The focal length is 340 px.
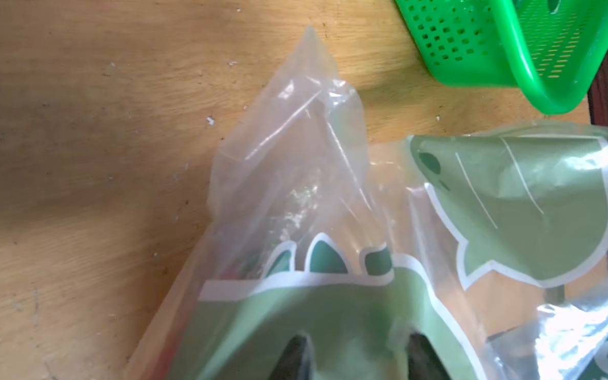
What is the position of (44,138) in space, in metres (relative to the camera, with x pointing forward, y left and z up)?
(0.155, 0.103, 0.021)

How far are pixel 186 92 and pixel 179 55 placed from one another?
1.8 cm

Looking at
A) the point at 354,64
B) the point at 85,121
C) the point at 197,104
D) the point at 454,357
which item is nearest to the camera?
the point at 454,357

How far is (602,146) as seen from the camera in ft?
0.447

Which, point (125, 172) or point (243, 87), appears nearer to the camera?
point (125, 172)

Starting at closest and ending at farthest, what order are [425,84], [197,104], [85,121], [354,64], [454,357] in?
1. [454,357]
2. [85,121]
3. [197,104]
4. [354,64]
5. [425,84]

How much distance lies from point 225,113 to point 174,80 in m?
0.028

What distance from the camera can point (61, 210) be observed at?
0.159 metres

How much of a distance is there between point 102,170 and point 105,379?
0.278 ft

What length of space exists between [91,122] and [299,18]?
12.3 cm

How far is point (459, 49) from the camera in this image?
0.722ft

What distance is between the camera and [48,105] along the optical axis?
154 millimetres

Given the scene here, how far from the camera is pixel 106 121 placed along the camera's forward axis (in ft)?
0.538

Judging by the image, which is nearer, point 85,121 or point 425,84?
point 85,121

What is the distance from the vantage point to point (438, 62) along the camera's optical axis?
244 millimetres

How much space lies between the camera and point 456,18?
0.673ft

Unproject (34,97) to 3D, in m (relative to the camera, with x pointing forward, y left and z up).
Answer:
(0.152, 0.106, 0.036)

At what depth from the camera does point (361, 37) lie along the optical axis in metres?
0.232

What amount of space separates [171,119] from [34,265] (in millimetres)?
76

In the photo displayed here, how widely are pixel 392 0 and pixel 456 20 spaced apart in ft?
0.199

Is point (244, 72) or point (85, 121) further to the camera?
point (244, 72)

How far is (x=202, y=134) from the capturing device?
0.184m

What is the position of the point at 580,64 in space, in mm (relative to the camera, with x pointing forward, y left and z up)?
(225, -207, 87)
